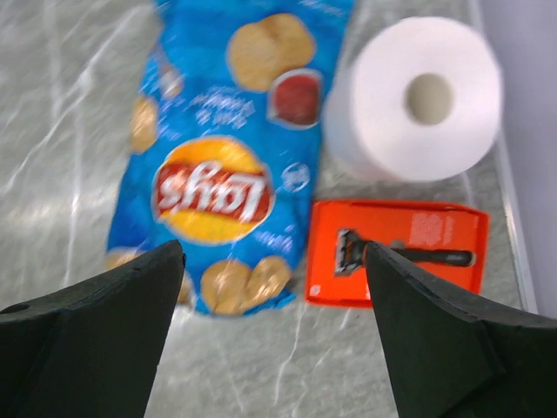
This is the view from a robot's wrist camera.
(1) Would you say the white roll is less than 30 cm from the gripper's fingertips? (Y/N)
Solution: Y.
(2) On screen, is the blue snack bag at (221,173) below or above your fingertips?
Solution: Above.
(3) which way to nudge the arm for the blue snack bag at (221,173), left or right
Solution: Left.
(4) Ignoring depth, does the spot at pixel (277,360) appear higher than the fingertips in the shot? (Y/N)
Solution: N.
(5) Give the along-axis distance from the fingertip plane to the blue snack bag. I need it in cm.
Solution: 12.9 cm.
